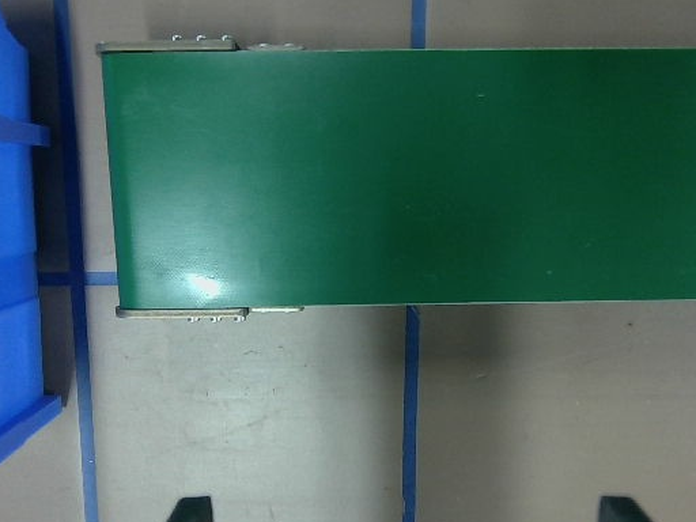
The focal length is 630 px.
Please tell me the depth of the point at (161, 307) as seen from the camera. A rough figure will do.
about 15 inches

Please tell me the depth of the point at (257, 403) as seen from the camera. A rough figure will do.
about 18 inches

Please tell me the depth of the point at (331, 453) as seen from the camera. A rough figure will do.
about 18 inches

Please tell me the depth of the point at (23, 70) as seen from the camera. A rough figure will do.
about 17 inches

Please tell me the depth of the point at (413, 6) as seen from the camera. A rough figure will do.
about 17 inches

